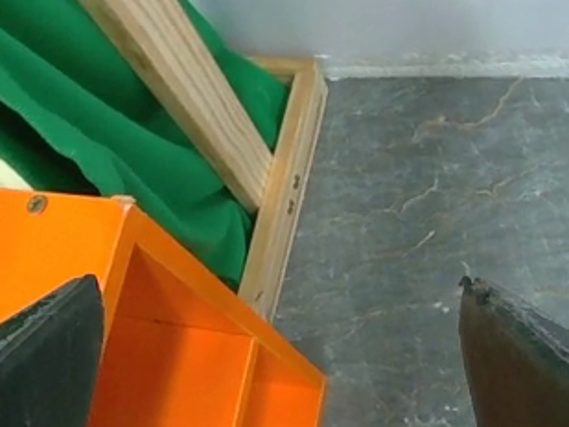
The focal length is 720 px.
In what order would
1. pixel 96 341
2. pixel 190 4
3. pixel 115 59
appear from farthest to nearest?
pixel 190 4, pixel 115 59, pixel 96 341

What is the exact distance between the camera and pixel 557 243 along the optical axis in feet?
1.820

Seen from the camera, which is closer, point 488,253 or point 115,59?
point 115,59

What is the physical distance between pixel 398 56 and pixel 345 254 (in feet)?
0.597

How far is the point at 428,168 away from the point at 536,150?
0.292 ft

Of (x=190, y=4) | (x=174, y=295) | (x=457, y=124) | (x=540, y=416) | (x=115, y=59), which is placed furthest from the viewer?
(x=457, y=124)

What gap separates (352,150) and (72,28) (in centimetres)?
33.6

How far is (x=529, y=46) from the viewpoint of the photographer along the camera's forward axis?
59.4 centimetres

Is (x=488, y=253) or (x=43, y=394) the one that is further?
(x=488, y=253)

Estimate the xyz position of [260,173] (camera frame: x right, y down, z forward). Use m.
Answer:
(-0.019, -0.031, 0.572)

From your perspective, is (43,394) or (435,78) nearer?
(43,394)

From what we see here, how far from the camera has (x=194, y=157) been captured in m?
0.481

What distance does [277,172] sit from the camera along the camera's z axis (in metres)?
0.589

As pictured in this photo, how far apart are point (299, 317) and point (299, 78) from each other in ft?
0.669

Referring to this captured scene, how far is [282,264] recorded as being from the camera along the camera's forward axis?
60.0 centimetres

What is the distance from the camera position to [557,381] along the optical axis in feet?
0.316

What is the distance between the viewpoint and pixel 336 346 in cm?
56.9

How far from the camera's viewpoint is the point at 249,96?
60.5cm

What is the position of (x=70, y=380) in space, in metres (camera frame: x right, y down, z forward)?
(-0.038, 0.030, 0.128)

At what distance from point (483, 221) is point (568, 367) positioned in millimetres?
496

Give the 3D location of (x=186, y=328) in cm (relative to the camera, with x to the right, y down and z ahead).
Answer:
(-5.5, 6.5, 40.5)

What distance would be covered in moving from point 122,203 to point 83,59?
129mm

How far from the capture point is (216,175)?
0.523 meters
